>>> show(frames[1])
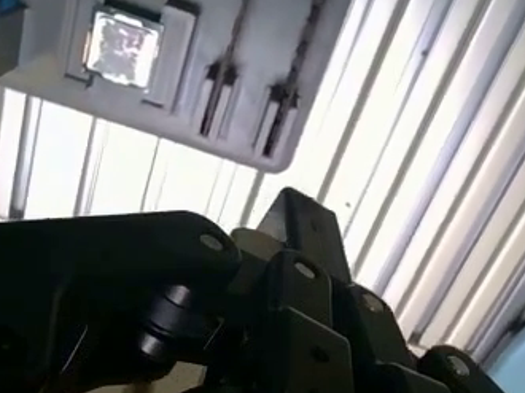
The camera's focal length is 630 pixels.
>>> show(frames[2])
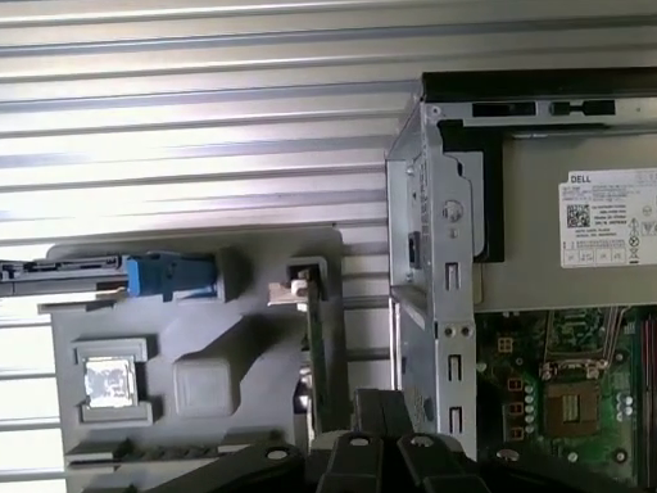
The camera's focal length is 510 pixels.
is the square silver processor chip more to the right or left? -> left
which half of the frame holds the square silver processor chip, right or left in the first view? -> left
